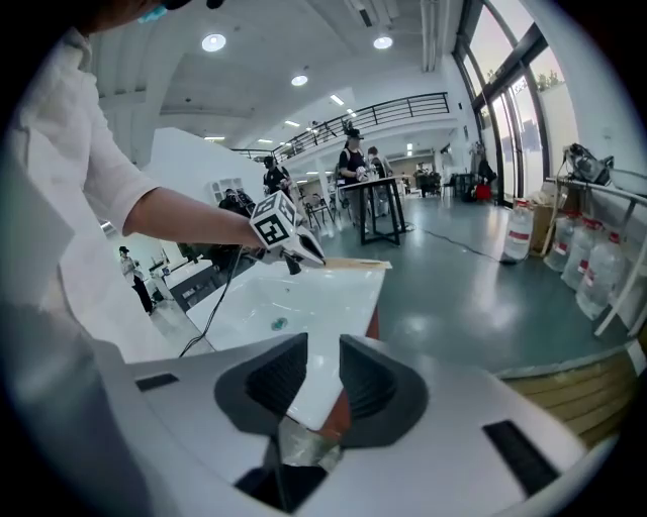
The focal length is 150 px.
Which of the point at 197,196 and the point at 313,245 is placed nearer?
the point at 313,245

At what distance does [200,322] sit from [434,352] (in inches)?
38.69

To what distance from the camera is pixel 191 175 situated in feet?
8.692

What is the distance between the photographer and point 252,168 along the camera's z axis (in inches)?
167.52

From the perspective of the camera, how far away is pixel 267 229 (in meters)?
0.269

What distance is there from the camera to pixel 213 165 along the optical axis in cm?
313.1

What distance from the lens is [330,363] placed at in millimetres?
219

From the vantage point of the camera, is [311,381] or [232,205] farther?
[232,205]

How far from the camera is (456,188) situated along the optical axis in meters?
3.692

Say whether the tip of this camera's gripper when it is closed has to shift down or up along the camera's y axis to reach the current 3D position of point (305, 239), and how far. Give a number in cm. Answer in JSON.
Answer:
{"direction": "up", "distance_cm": 9.9}

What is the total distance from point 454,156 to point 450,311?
5.840 metres

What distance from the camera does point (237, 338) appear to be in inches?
12.49

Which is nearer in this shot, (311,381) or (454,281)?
(311,381)

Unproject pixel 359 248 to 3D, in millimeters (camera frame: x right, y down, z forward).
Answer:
(422, -118, 1864)

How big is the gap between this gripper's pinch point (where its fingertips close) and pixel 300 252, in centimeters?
23.7

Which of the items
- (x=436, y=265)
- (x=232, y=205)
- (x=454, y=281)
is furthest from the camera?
(x=232, y=205)

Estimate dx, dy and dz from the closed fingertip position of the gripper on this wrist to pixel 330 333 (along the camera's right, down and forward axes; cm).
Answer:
(1.6, 9.3, 17.2)

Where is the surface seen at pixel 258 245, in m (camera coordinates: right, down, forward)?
(-0.152, -0.029, 0.330)

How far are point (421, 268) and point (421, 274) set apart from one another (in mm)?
94

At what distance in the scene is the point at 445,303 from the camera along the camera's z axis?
2.693 ft

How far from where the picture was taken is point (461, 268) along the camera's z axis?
1.054m

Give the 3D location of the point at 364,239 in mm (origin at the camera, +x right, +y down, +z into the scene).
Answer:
(492, -235, 1879)

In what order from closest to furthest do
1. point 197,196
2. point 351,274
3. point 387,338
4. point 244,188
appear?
1. point 351,274
2. point 387,338
3. point 197,196
4. point 244,188

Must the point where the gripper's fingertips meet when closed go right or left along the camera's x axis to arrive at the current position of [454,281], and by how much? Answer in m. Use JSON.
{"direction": "right", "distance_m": 0.991}

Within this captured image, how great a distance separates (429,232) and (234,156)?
206.45 inches

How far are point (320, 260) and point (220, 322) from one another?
36.0cm

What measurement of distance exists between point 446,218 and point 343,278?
282.7cm
